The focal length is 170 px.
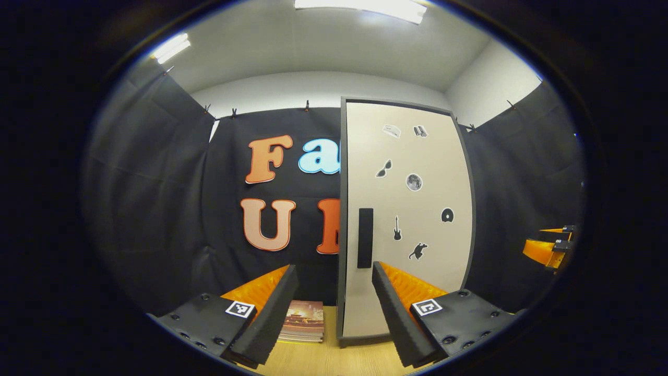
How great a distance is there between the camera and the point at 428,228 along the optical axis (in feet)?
1.133

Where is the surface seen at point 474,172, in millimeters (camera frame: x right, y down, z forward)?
(812, -109, 704)

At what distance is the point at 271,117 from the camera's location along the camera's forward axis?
92.0 cm

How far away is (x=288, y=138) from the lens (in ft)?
2.899

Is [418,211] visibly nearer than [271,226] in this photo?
Yes

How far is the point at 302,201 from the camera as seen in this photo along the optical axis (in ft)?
2.615

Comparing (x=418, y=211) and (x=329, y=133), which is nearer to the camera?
(x=418, y=211)

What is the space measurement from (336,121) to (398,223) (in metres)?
0.803

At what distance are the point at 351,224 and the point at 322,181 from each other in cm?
50.5

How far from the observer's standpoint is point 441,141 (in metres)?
0.375

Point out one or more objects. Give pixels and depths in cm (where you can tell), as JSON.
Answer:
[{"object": "table", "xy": [334, 360]}, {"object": "vertical black handle", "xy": [365, 237], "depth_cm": 34.3}]

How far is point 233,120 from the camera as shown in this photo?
891 millimetres

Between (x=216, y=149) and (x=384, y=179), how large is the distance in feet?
3.282

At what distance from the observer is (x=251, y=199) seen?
0.797 meters

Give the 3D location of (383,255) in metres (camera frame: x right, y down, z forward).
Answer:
(0.113, 0.171, 0.340)

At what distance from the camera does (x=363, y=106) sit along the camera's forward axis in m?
0.416

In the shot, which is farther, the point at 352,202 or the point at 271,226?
the point at 271,226

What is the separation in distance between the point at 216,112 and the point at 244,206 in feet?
3.288
